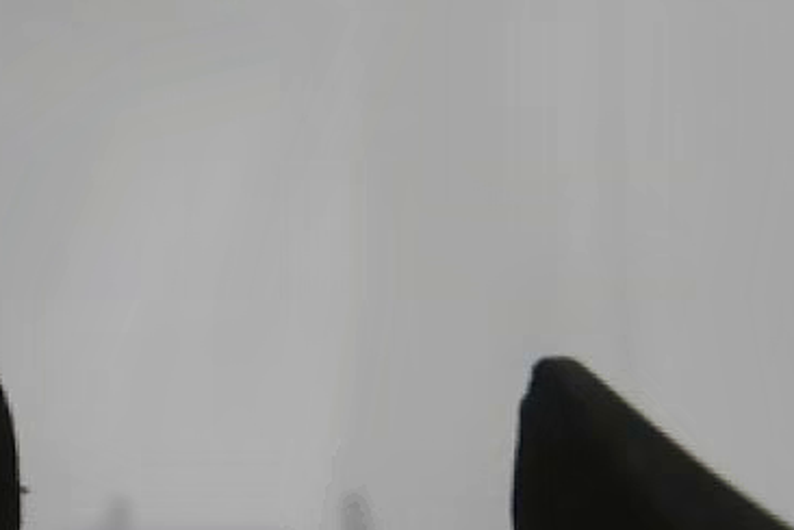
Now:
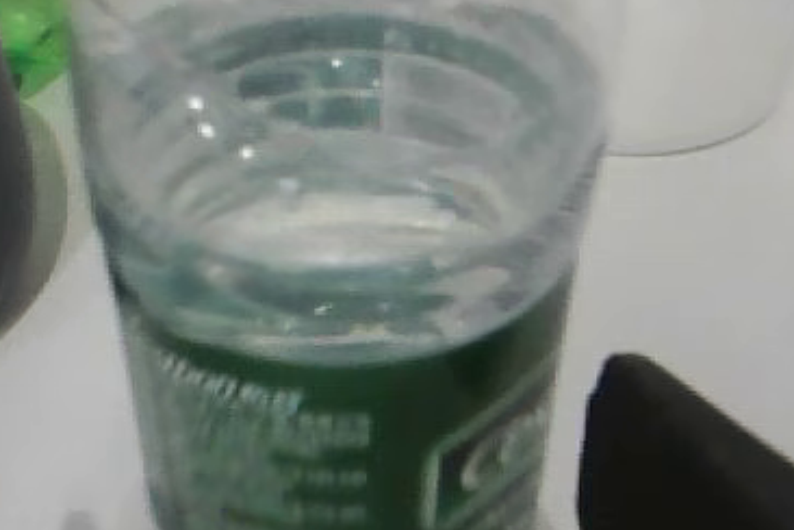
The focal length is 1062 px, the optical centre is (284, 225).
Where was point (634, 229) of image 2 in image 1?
out of view
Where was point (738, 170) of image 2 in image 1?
out of view
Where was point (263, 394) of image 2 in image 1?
out of view
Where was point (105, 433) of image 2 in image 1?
out of view
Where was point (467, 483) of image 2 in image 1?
out of view
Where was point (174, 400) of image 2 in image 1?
out of view
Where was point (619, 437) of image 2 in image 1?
on the gripper
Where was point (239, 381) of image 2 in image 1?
out of view
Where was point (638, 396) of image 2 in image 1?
on the gripper
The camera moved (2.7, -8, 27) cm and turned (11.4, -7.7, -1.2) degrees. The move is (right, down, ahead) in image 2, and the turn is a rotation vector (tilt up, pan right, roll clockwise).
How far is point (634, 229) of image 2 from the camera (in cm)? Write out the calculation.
Same point in image 1: out of view, so can't triangulate
Depth ≈ 22.8 cm
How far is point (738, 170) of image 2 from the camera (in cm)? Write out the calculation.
Same point in image 1: out of view, so can't triangulate
Depth ≈ 24.2 cm
